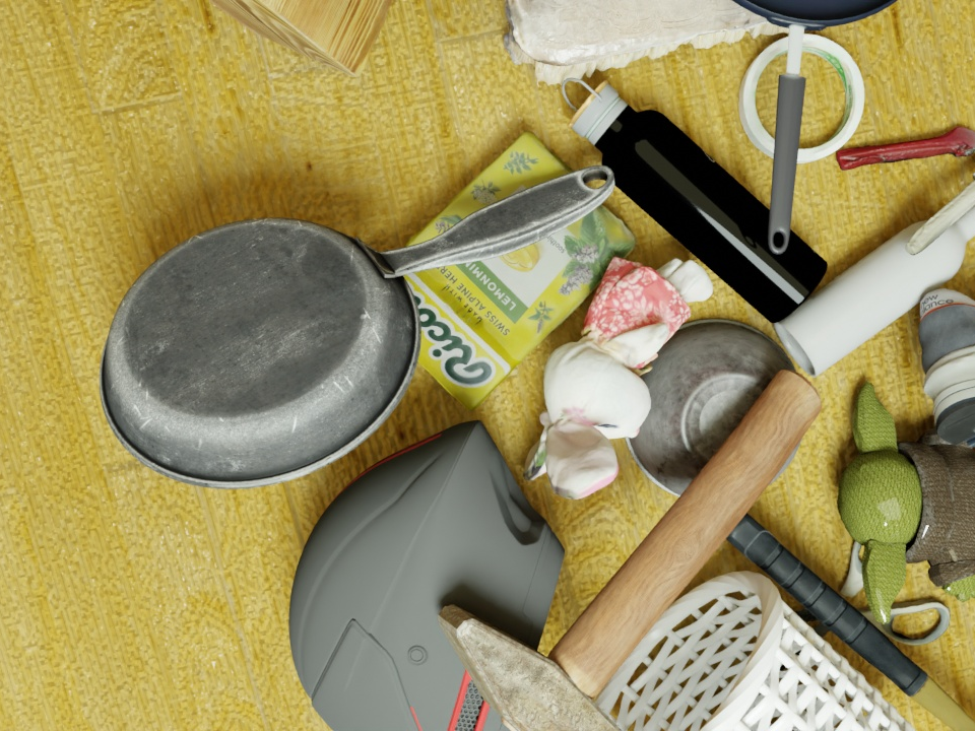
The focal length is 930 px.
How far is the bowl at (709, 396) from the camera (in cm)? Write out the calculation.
Opposite edges: (762, 332), (640, 468)
Real size across the view ~ 13.7 cm
Size in pixels = sqrt((762 - 640)**2 + (468 - 332)**2) = 183 px
Distance = focal length * real size / size in pixels = 930 * 13.7 / 183 = 69.6 cm
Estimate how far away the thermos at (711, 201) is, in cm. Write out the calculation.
Opposite edges: (566, 80), (807, 296)
Real size across the view ~ 23.7 cm
Size in pixels = sqrt((807 - 566)**2 + (296 - 80)**2) = 324 px
Distance = focal length * real size / size in pixels = 930 * 23.7 / 324 = 68.0 cm
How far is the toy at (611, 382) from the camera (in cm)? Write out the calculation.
Opposite edges: (678, 258), (556, 495)
Real size across the view ~ 18.7 cm
Size in pixels = sqrt((678 - 556)**2 + (495 - 258)**2) = 267 px
Distance = focal length * real size / size in pixels = 930 * 18.7 / 267 = 65.1 cm
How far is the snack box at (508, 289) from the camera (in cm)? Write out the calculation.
Opposite edges: (432, 377), (604, 206)
Real size across the view ~ 17.7 cm
Size in pixels = sqrt((604 - 432)**2 + (377 - 206)**2) = 243 px
Distance = focal length * real size / size in pixels = 930 * 17.7 / 243 = 67.7 cm
